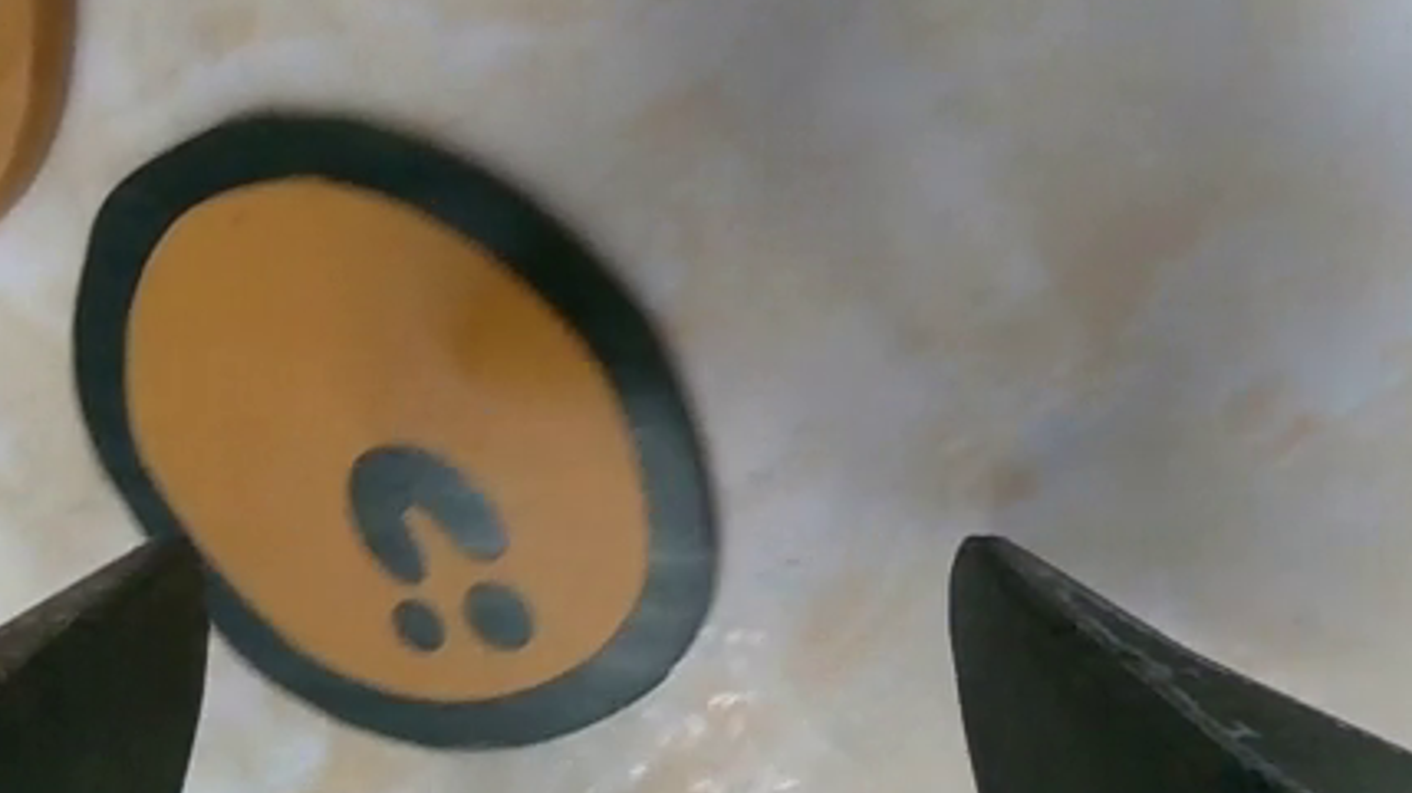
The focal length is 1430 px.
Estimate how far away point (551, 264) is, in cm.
16.4
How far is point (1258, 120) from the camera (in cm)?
13.2
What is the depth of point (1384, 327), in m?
0.134
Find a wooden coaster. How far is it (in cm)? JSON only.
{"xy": [386, 412], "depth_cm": 17.9}
